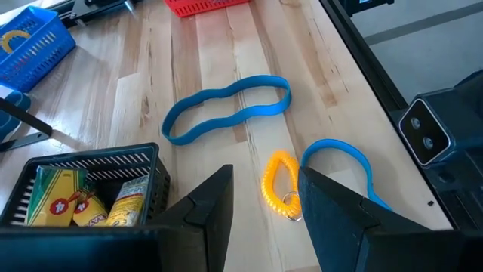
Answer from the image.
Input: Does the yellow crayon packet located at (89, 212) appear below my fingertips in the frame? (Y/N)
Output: Y
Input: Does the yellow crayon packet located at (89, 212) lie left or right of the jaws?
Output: Left
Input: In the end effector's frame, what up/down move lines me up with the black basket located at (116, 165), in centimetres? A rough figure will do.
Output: Down 5 centimetres
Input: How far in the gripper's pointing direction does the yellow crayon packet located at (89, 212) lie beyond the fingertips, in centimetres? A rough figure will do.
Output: 10 centimetres
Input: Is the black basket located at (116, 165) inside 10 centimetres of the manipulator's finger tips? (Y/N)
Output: N
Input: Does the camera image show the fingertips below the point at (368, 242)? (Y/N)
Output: N
